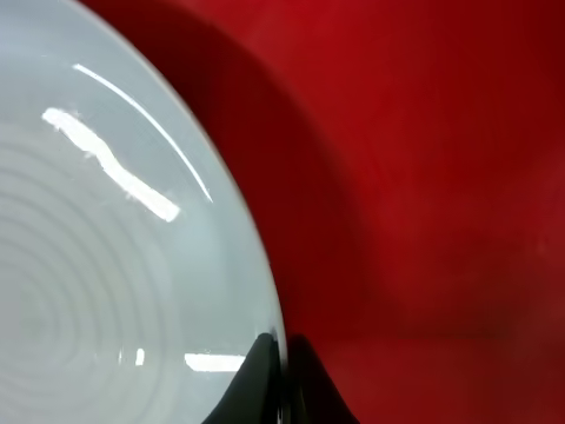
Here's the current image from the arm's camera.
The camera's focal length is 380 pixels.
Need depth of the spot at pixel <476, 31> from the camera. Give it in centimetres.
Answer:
about 8.1 centimeters
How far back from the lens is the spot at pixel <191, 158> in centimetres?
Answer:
about 9.5 centimeters
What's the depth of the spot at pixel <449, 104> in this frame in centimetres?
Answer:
about 8.6 centimeters
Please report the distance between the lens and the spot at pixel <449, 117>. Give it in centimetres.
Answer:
about 8.6 centimeters
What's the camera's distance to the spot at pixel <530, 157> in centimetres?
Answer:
about 8.4 centimeters
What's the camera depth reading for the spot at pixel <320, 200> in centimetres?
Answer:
about 9.7 centimeters
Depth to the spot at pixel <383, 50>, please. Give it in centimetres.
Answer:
about 8.6 centimeters
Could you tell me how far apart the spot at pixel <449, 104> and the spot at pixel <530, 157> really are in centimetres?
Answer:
about 2.1 centimeters
